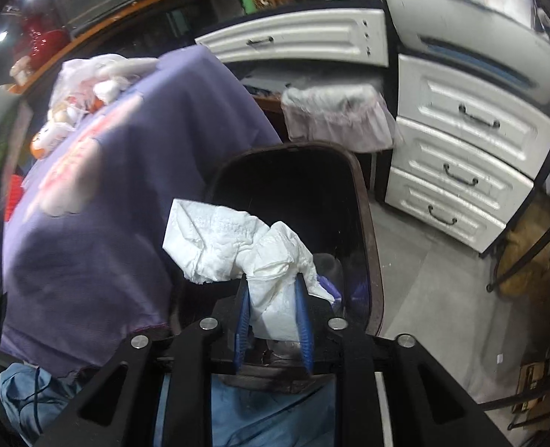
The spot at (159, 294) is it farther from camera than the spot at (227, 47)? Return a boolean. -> false
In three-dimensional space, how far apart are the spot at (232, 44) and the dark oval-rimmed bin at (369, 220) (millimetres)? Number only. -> 795
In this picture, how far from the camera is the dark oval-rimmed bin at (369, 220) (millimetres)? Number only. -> 223
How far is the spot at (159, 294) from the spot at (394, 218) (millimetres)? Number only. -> 818
